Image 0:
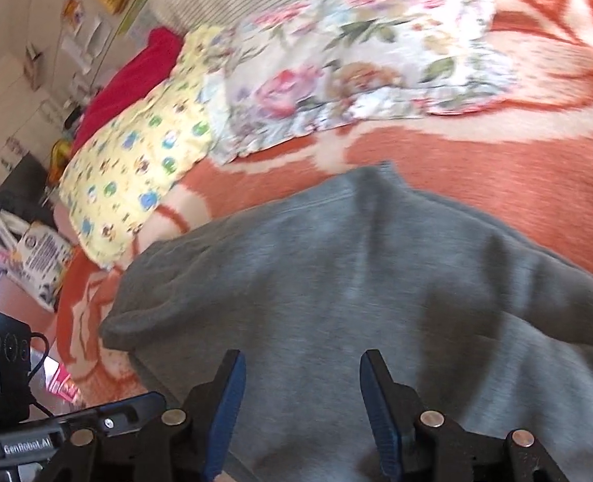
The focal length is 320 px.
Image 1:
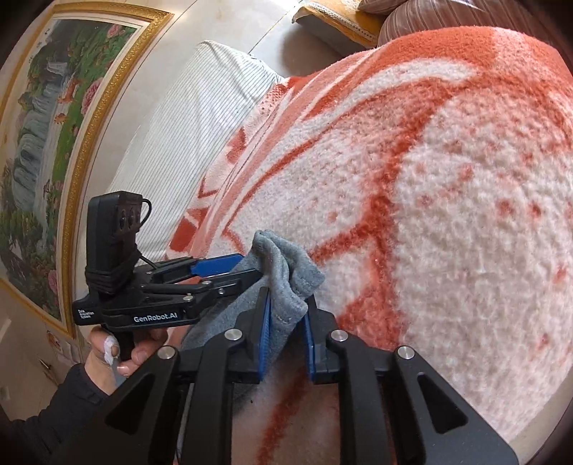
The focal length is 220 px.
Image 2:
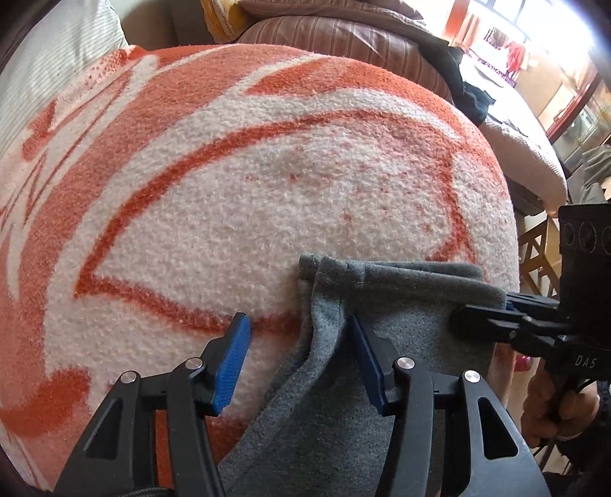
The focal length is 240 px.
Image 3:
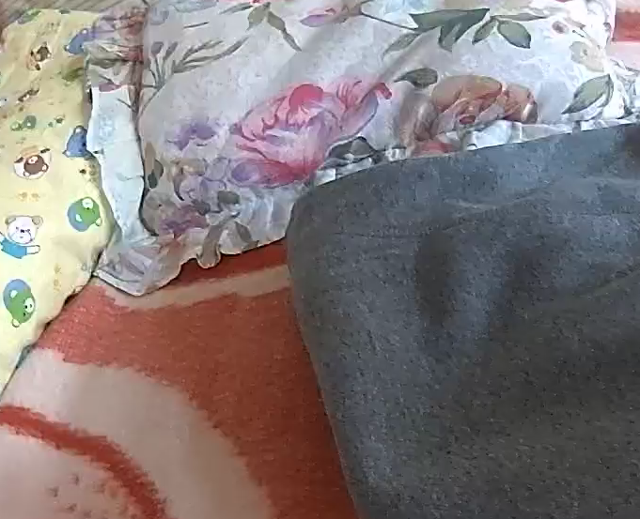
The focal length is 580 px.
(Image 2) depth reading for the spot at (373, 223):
14.4 cm
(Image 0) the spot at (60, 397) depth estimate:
138.3 cm
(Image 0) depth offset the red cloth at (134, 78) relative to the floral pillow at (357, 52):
30.8 cm
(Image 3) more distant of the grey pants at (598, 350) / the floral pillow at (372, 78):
the floral pillow
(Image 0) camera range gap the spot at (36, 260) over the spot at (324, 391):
102.0 cm
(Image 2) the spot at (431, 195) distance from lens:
15.7 cm
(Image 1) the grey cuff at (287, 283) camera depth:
11.5 cm
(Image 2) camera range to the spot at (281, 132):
16.4 cm
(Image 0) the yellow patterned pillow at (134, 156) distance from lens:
48.0 cm
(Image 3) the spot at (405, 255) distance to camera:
26.1 cm
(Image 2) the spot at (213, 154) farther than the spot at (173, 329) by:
3.5 cm
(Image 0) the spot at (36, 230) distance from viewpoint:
121.7 cm
